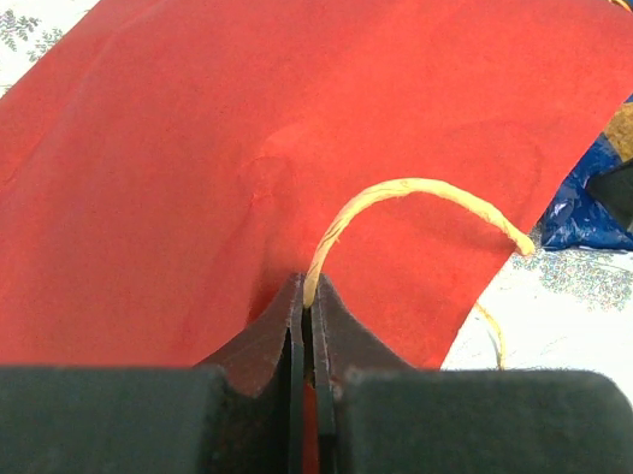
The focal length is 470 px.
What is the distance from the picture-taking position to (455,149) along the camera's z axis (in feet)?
0.592

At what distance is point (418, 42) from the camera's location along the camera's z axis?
195mm

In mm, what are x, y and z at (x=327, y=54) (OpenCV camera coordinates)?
(5, -77, 195)

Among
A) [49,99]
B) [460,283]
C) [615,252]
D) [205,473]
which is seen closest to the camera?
[205,473]

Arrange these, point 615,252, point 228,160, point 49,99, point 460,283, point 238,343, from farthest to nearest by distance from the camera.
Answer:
point 615,252
point 49,99
point 228,160
point 460,283
point 238,343

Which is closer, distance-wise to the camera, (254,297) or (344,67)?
(254,297)

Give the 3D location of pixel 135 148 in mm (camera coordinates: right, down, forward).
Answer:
(-75, -37, 194)

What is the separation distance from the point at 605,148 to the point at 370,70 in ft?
0.934

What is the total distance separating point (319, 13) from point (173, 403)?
201 millimetres

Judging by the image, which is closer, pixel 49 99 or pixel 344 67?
pixel 344 67

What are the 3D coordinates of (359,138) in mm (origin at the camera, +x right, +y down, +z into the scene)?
(17, -39, 183)

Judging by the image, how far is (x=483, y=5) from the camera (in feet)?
0.646

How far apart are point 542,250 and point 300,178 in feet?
0.959

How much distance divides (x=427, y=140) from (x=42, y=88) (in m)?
0.181

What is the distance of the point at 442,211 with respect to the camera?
6.63 inches

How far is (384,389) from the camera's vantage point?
3.4 centimetres

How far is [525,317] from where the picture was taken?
0.379 m

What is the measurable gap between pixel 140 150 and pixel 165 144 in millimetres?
11

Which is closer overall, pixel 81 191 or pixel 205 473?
pixel 205 473

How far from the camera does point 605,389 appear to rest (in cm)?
3.4

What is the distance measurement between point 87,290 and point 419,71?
0.522 feet

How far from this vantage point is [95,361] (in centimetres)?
17.4

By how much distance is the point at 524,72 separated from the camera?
0.189 meters
